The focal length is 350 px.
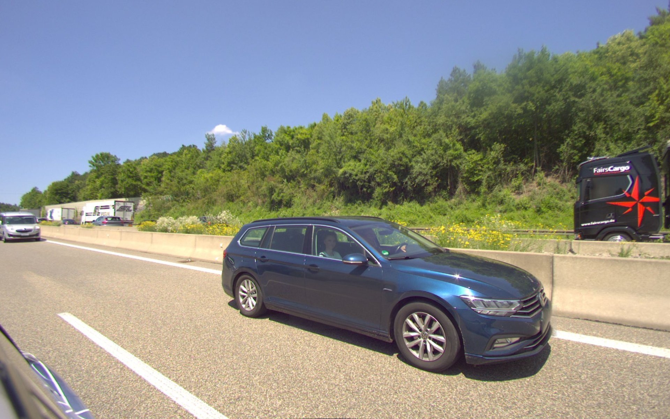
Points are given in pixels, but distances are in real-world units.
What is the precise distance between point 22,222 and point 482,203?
35.5 meters

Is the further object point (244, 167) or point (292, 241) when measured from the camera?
point (244, 167)

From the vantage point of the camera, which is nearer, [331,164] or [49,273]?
[49,273]

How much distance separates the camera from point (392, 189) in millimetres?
39119

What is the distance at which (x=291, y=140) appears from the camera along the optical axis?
64673 millimetres

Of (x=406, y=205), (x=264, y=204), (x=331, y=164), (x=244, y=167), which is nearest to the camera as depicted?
(x=406, y=205)

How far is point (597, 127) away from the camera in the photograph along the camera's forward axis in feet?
90.3

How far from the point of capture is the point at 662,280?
14.2 feet

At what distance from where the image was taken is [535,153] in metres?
32.0

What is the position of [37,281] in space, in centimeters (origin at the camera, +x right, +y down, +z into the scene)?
(-692, 168, 823)

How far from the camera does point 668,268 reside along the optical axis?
4.31 m

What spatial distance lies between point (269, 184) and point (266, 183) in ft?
1.52

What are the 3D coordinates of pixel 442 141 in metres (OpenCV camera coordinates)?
(11.18, -6.46, 34.59)

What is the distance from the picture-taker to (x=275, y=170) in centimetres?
5410

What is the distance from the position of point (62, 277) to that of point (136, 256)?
4829 millimetres

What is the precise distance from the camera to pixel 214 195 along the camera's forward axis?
58.6 metres

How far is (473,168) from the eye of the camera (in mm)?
32927

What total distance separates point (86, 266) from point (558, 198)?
105 feet

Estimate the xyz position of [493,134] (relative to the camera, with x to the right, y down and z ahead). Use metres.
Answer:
(15.57, -6.76, 33.06)

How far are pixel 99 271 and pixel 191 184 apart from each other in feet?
223

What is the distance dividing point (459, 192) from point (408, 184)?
17.0 feet

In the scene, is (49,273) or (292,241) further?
(49,273)

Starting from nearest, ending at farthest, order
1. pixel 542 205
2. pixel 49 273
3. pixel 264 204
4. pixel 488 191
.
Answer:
pixel 49 273
pixel 542 205
pixel 488 191
pixel 264 204
